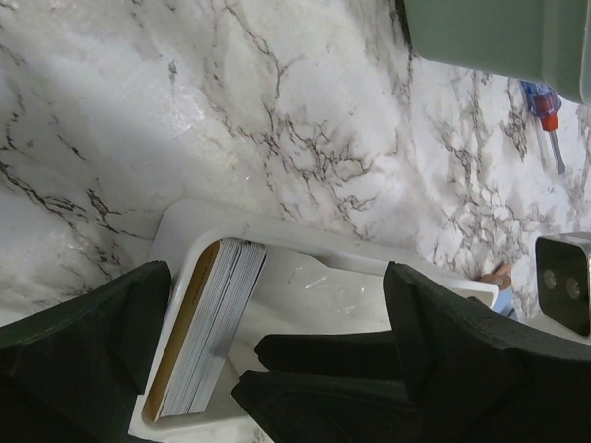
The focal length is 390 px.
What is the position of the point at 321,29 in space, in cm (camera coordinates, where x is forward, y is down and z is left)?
(20.5, -10.2, -1.4)

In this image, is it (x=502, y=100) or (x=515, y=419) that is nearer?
(x=515, y=419)

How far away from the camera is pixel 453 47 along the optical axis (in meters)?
0.207

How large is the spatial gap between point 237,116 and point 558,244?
0.544 feet

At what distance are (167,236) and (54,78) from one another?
76mm

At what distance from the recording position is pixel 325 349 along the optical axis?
0.195 metres

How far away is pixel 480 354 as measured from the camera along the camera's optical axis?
7.6 centimetres

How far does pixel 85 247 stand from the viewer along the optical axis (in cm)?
17.6

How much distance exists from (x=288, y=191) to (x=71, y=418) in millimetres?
166

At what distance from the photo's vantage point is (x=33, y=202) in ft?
0.517

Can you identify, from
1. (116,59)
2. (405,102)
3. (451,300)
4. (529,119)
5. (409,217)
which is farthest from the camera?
(529,119)

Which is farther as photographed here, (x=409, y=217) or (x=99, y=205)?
(x=409, y=217)

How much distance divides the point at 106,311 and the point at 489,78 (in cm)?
31.9

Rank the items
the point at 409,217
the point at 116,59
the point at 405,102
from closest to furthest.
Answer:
the point at 116,59, the point at 405,102, the point at 409,217

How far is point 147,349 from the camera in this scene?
12.6 centimetres

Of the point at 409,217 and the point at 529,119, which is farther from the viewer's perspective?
the point at 529,119

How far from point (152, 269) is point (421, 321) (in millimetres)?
90

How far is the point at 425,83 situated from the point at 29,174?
23.8 centimetres

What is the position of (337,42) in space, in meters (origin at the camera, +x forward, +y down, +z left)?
(0.213, -0.099, -0.023)

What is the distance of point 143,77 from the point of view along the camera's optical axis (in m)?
0.165

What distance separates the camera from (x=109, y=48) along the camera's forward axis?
0.505 ft

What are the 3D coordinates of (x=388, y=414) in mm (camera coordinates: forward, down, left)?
(145, 74, -35)

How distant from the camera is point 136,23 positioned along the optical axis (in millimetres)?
156
